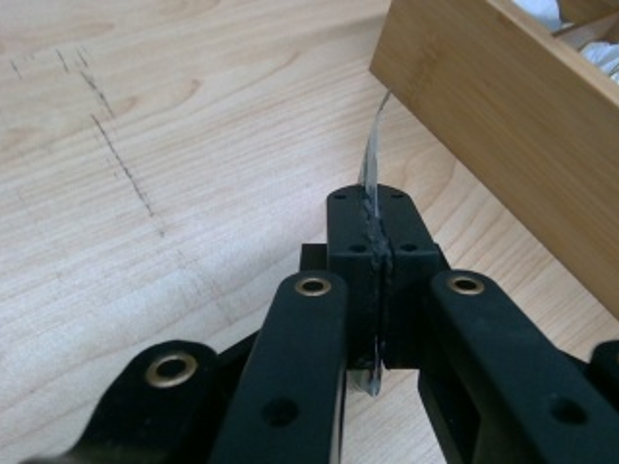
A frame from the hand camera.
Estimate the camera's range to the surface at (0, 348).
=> approx. 145 mm
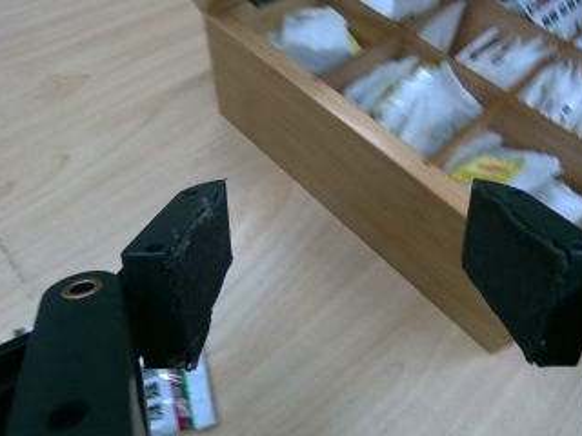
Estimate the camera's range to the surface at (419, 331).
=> approx. 201 mm
